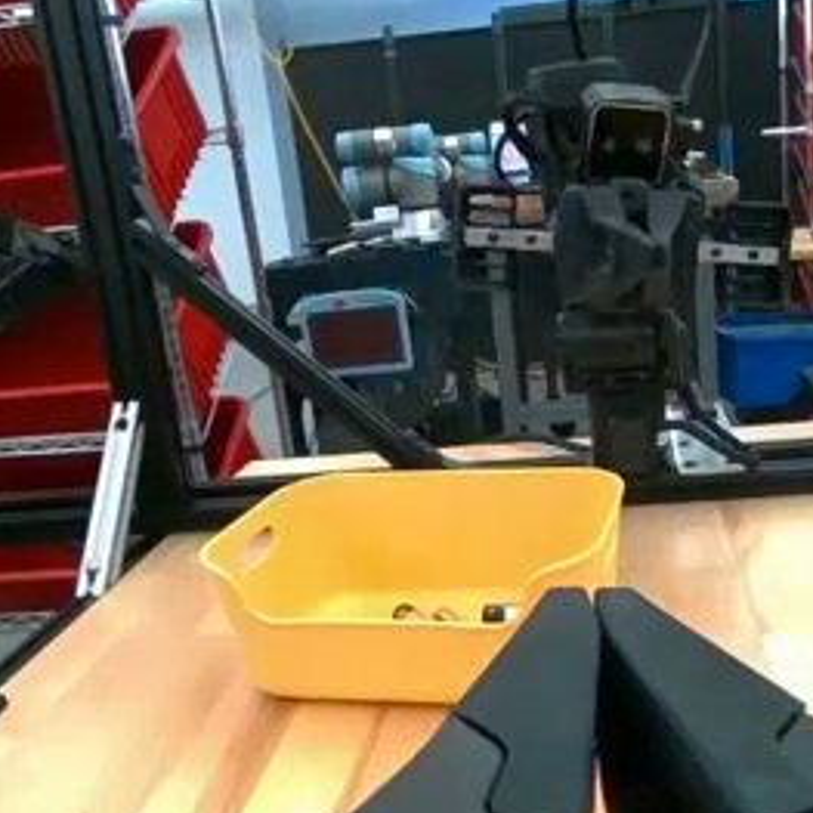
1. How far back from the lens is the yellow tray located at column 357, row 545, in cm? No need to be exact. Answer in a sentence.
The estimated depth of the yellow tray located at column 357, row 545 from the camera is 58 centimetres.
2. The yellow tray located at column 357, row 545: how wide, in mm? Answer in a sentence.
The breadth of the yellow tray located at column 357, row 545 is about 187 millimetres.
